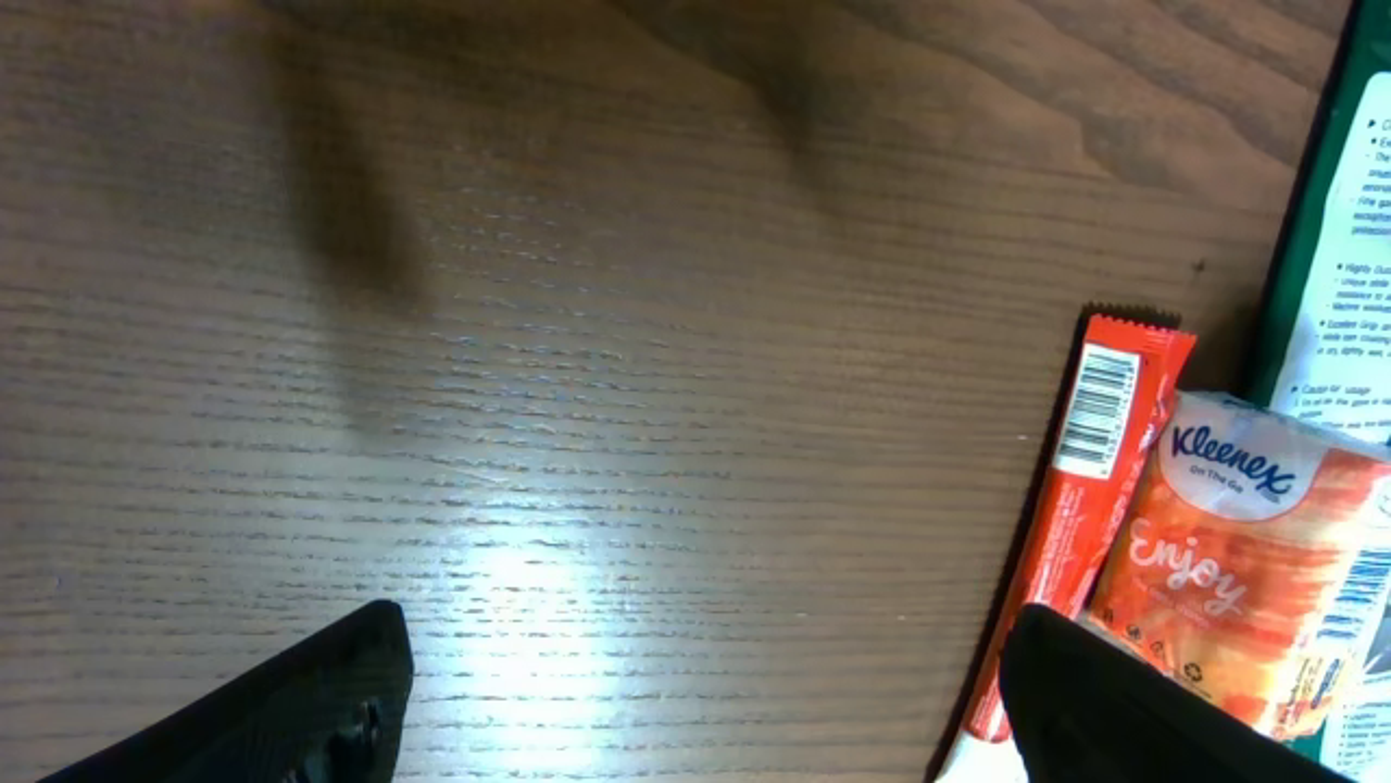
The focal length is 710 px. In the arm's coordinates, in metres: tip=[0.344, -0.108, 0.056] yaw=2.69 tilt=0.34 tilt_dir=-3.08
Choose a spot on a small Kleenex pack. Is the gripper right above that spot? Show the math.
Small Kleenex pack: pixel (1239, 542)
Going straight down, the gripper lands at: (608, 460)
Offset right in the image ≈ 0.145 m
Offset up in the image ≈ -0.022 m
Image right, in the arm's axes = (cos(yaw), sin(yaw)) = (cos(2.69), sin(2.69)) = (-0.900, 0.436)
Image up, in the arm's axes = (-sin(yaw), cos(yaw)) = (-0.436, -0.900)
Move = offset right × image right + offset up × image up = 0.145 × (-0.900, 0.436) + (-0.022) × (-0.436, -0.900) = (-0.121, 0.083) m
Target = tip + move = (0.344, -0.108) + (-0.121, 0.083) = (0.223, -0.025) m
Distance to move = √((-0.121)² + 0.083²) = 0.147 m
Lined up (within 0.02 m)? 0.147 ≥ 0.02, so no
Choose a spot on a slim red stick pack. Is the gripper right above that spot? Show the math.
Slim red stick pack: pixel (1098, 470)
Going straight down, the gripper lands at: (608, 460)
Offset right in the image ≈ 0.124 m
Offset up in the image ≈ -0.011 m
Image right, in the arm's axes = (cos(yaw), sin(yaw)) = (cos(2.69), sin(2.69)) = (-0.900, 0.436)
Image up, in the arm's axes = (-sin(yaw), cos(yaw)) = (-0.436, -0.900)
Move = offset right × image right + offset up × image up = 0.124 × (-0.900, 0.436) + (-0.011) × (-0.436, -0.900) = (-0.107, 0.064) m
Target = tip + move = (0.344, -0.108) + (-0.107, 0.064) = (0.237, -0.044) m
Distance to move = √((-0.107)² + 0.064²) = 0.125 m
Lined up (within 0.02 m)? 0.125 ≥ 0.02, so no
